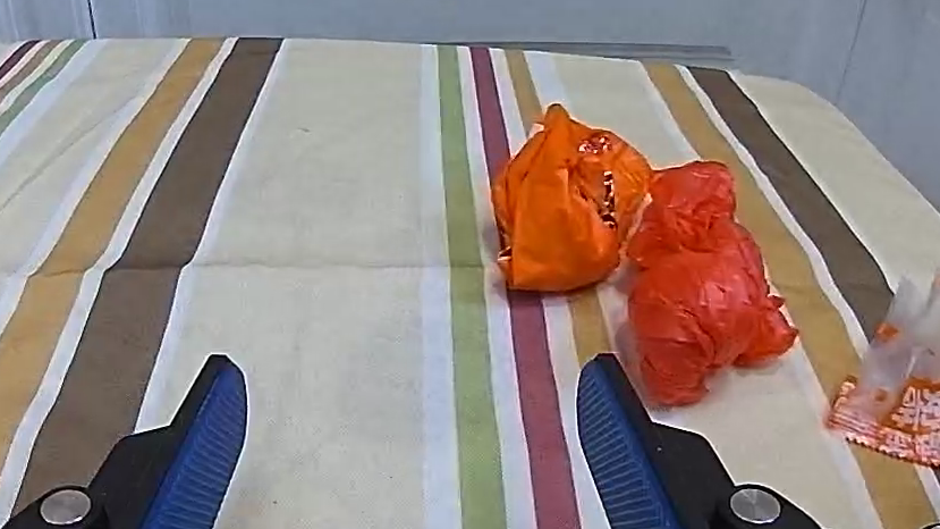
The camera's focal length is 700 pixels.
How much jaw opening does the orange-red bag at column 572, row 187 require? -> 2.0 in
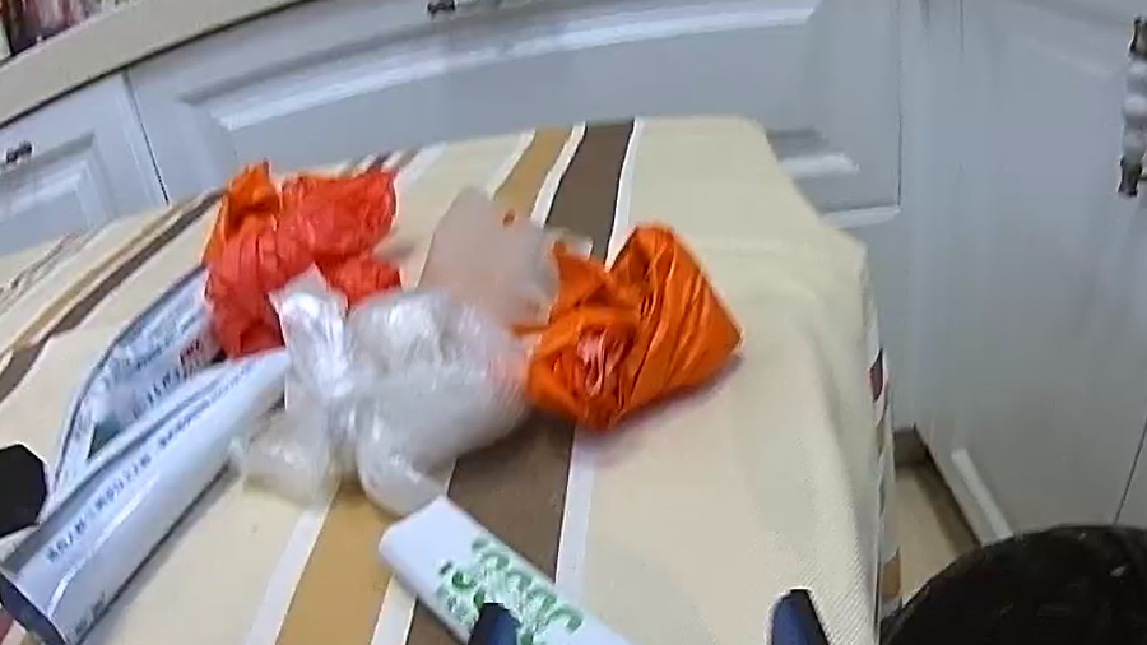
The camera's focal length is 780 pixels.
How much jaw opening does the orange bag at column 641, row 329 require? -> 1.9 in
